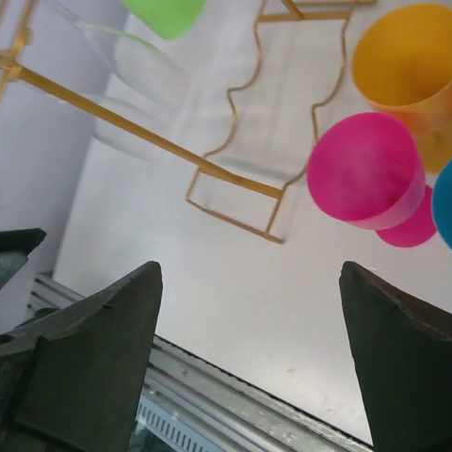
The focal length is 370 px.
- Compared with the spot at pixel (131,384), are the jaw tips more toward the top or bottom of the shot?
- top
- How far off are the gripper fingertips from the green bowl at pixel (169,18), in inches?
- 13.8 in
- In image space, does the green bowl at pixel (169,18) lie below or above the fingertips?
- above
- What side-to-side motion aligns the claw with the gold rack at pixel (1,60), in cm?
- left 17.5 cm
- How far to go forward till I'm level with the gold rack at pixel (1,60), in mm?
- 171 mm
